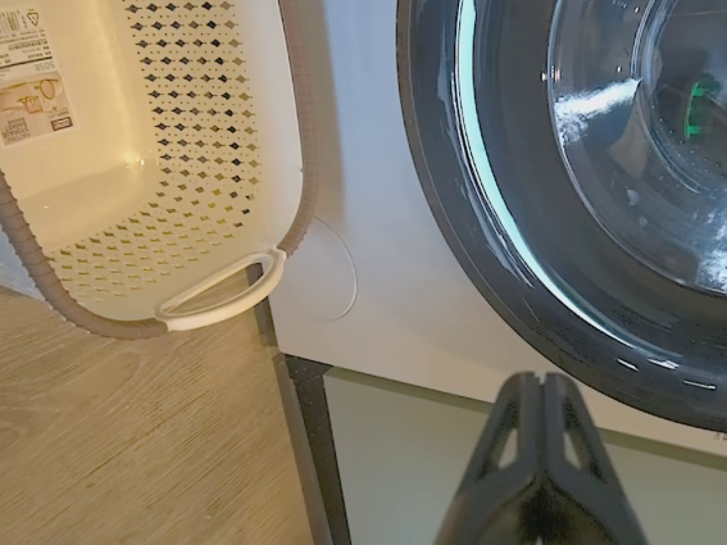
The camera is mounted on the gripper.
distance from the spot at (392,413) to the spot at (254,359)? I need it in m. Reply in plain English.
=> Straight-line distance, the spot at (392,413) to the spot at (254,359): 0.168 m.
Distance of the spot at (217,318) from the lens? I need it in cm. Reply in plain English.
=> From the viewpoint of this photo, the spot at (217,318) is 44.3 cm away.
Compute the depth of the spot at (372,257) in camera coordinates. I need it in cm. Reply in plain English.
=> Looking through the camera, the spot at (372,257) is about 59.3 cm away.
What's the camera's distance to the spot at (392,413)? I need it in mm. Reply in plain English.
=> The camera sees the spot at (392,413) at a depth of 662 mm.
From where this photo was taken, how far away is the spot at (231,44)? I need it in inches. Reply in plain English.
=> Seen from the camera, the spot at (231,44) lies at a depth of 20.4 in.
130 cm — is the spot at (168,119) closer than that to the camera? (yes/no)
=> Yes.
